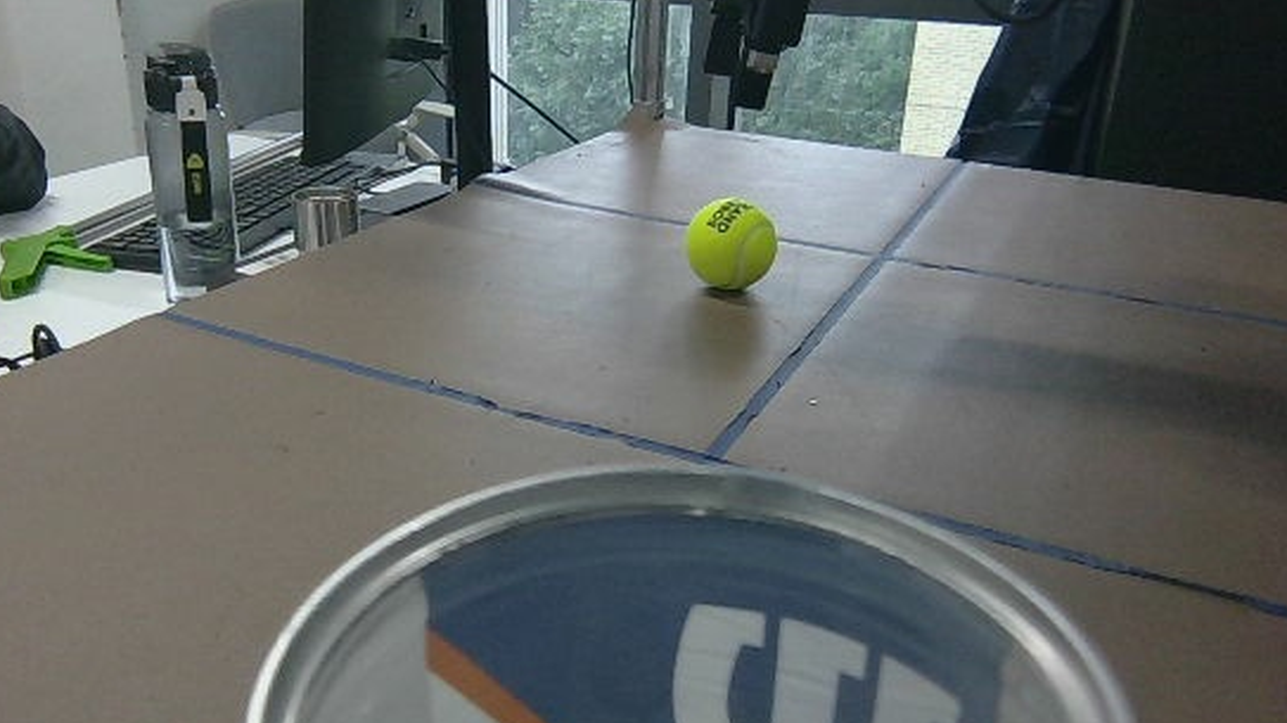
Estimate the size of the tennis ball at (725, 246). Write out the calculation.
Actual size ~ 6.6 cm
Opposite edges: (693, 268), (770, 217)
Size in the image = sqrt((770 - 693)**2 + (268 - 217)**2) = 92 px
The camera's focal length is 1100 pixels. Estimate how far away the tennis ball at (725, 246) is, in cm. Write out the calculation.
Depth = focal length * actual size / size in the image = 1100 * 6.6 / 92 = 78.9 cm
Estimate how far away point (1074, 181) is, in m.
1.169
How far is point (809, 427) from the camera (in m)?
0.616
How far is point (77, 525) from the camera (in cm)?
50.4
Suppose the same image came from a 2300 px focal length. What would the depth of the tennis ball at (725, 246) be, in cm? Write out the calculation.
Depth = focal length * actual size / size in the image = 2300 * 6.6 / 92 = 165.0 cm
